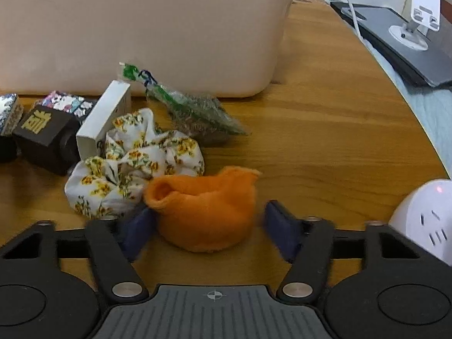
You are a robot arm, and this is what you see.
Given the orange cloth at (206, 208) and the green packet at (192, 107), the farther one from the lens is the green packet.
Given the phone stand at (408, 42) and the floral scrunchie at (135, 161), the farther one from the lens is the phone stand.
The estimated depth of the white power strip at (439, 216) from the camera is 0.14m.
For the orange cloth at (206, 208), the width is 0.06m.
